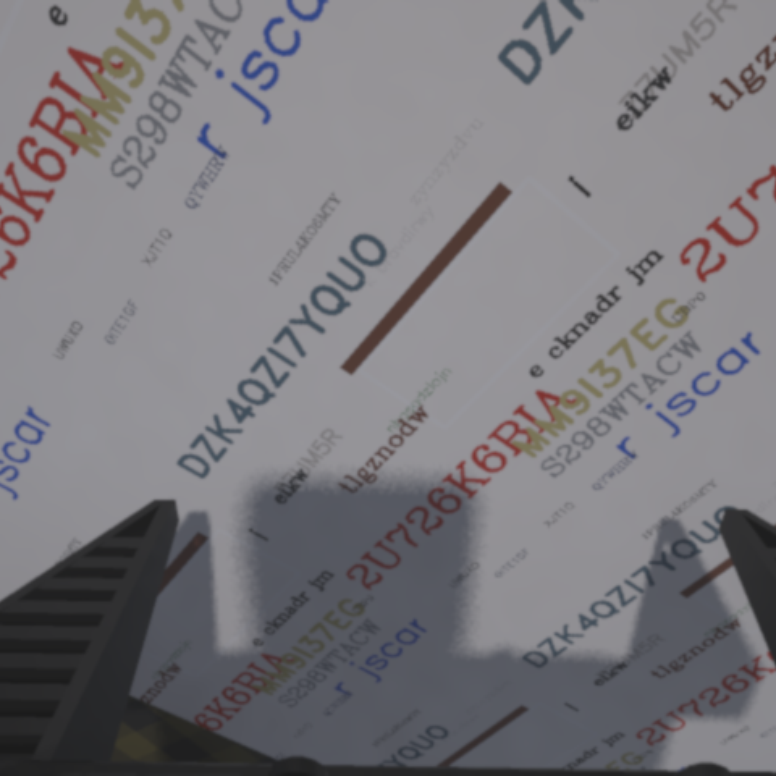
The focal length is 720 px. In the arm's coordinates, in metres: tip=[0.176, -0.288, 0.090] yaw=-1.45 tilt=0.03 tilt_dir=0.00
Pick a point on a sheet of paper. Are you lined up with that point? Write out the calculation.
Sheet of paper: at (409, 338)
Spot straight below the gripper: (442, 441)
Error right in the image ≈ -0.007 m
Error up in the image ≈ 0.020 m
Image right, in the arm's axes = (cos(yaw), sin(yaw)) = (cos(-1.45), sin(-1.45)) = (0.121, -0.993)
Image up, in the arm's axes = (-sin(yaw), cos(yaw)) = (0.993, 0.121)
Move = error right * image right + error up * image up = -0.007 * (0.121, -0.993) + 0.020 * (0.993, 0.121) = (0.019, 0.009) m
New position = tip + move = (0.176, -0.288) + (0.019, 0.009) = (0.195, -0.279) m
Length of the move = sqrt(0.019^2 + 0.009^2) = 0.021 m
Lined up (within 0.02 m)? 0.021 >= 0.02, so no
